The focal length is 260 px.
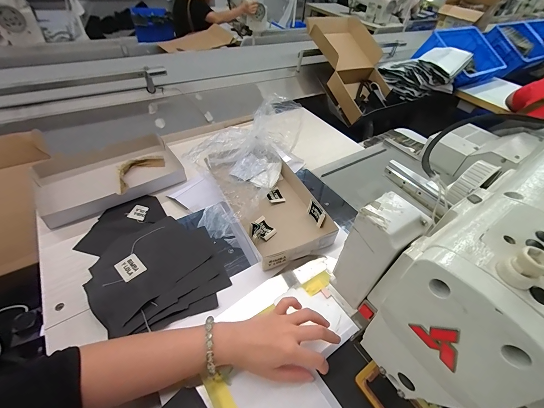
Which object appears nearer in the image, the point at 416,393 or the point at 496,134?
the point at 416,393

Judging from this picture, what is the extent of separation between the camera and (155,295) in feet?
1.274

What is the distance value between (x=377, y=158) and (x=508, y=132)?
1.156 feet

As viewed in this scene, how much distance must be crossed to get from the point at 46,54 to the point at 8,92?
37.0 centimetres

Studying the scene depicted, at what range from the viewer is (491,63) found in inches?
69.13

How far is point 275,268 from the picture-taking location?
1.462 ft

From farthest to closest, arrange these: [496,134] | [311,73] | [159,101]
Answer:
[311,73], [159,101], [496,134]

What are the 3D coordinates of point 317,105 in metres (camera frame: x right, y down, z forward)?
(0.243, -0.533, 1.379)

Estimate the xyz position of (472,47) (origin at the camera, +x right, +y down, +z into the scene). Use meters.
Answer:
(1.418, -1.102, 1.804)

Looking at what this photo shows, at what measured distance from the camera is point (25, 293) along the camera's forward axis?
0.637 metres

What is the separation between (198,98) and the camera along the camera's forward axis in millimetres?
1098

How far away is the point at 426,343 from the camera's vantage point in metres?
0.197

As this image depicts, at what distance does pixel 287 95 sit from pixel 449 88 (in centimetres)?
98.3

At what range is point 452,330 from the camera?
0.582 feet

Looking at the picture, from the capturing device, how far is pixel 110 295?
39.0 centimetres

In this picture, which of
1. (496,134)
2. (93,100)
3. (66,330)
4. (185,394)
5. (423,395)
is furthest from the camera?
(93,100)

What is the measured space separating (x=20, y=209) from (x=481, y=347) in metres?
1.033

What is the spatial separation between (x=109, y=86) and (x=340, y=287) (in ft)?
3.371

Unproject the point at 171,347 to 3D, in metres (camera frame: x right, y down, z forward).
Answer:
(-0.122, 0.173, 0.308)

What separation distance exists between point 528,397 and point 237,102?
1.210 meters

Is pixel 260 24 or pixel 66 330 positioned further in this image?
pixel 260 24

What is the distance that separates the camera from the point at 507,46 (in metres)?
1.875

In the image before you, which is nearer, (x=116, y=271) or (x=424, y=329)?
(x=424, y=329)
